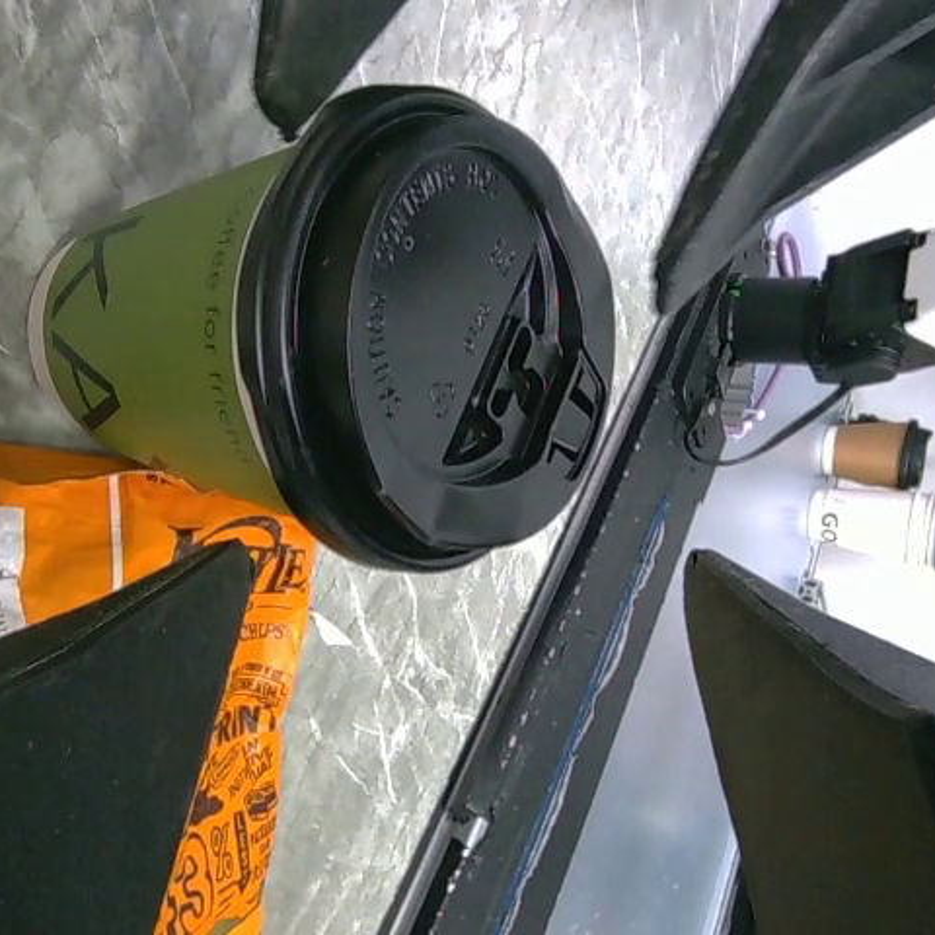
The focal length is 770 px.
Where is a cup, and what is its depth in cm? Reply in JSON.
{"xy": [349, 332], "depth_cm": 10.9}
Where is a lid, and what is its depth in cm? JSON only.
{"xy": [458, 330], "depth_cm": 13.4}
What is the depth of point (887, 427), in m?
0.89
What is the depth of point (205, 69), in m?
0.21
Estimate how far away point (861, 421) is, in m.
0.94
